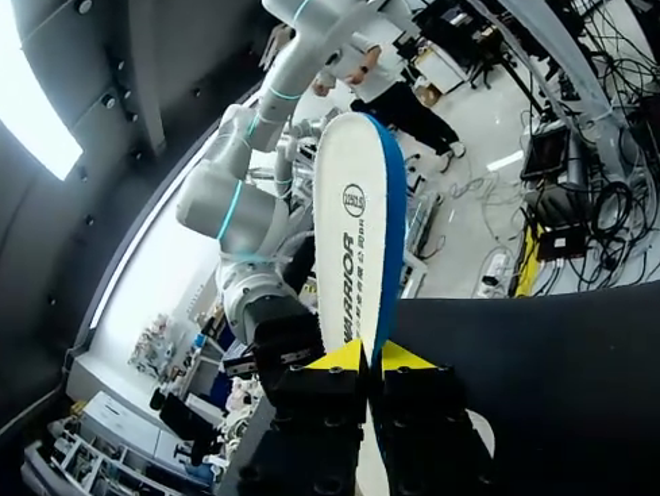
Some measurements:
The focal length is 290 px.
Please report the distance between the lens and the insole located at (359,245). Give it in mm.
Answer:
106 millimeters
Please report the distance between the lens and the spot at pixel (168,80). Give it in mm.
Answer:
3210 millimeters
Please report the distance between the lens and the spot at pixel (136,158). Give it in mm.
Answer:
3794 millimeters
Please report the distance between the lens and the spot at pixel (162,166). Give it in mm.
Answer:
3988 millimeters
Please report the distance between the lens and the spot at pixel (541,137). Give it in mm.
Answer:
829 millimeters
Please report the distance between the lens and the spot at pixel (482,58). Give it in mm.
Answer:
2467 millimeters
